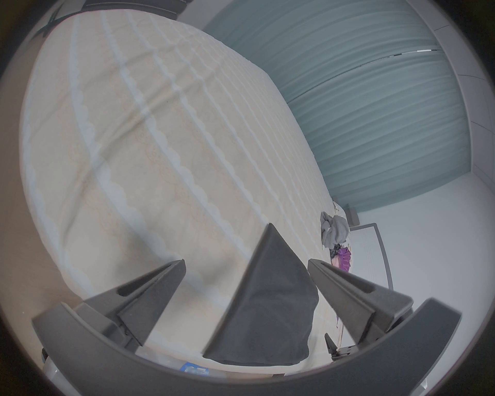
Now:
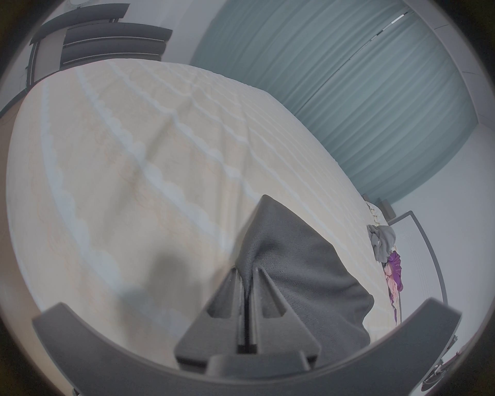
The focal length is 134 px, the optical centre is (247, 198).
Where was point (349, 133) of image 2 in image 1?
[336, 134]
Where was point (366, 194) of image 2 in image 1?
[336, 196]
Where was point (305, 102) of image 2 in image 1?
[303, 93]
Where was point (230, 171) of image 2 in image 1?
[177, 85]
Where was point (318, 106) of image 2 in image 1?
[314, 99]
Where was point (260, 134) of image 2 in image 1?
[225, 82]
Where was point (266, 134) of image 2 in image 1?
[232, 86]
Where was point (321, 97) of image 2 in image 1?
[320, 92]
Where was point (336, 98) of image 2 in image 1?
[334, 97]
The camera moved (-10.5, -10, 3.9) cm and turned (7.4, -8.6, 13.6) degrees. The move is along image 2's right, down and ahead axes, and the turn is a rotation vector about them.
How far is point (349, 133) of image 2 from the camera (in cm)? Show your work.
Match in image 1: (336, 134)
Lens distortion: too large to triangulate
Depth by eye ≈ 112.9 cm
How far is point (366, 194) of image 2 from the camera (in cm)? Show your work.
Match in image 1: (336, 196)
Lens distortion: too large to triangulate
Depth by eye ≈ 136.9 cm
